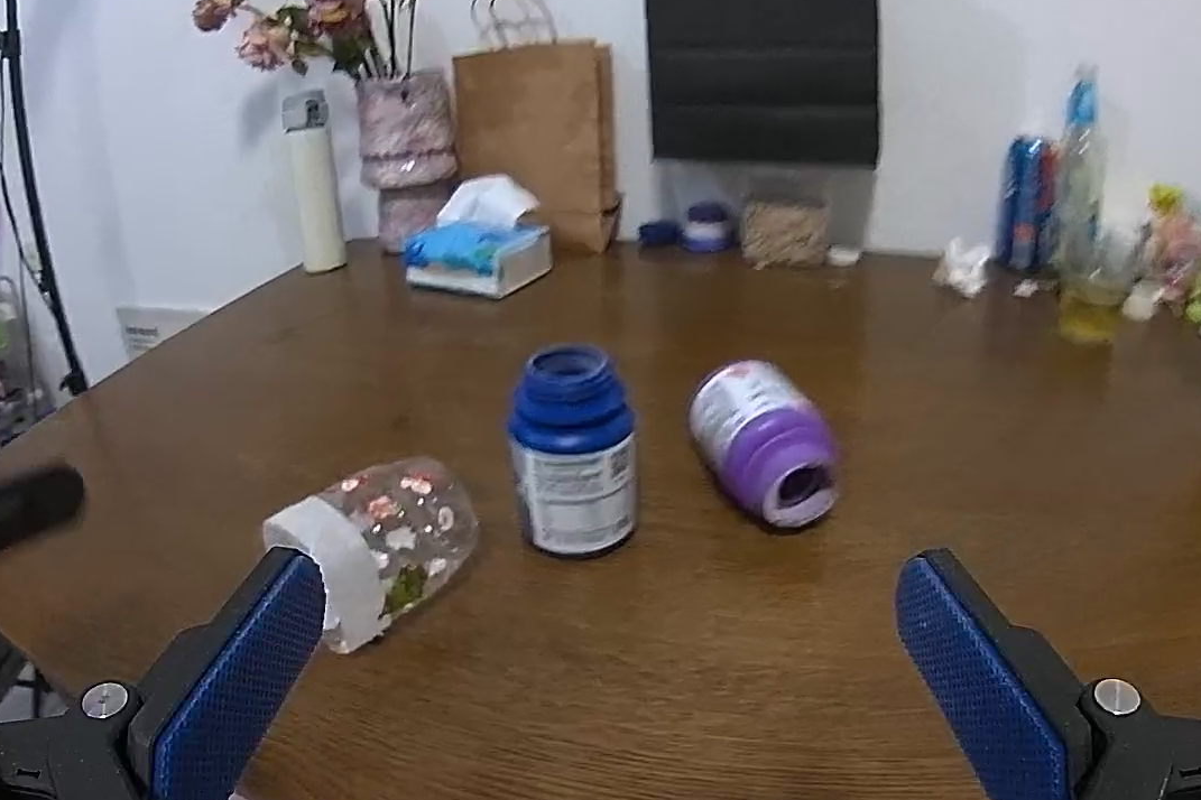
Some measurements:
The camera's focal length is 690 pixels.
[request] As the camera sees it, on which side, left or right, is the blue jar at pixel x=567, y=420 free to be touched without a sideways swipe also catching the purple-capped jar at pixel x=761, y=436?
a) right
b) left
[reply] b
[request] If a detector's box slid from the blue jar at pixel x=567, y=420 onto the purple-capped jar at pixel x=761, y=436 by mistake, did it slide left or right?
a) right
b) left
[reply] a
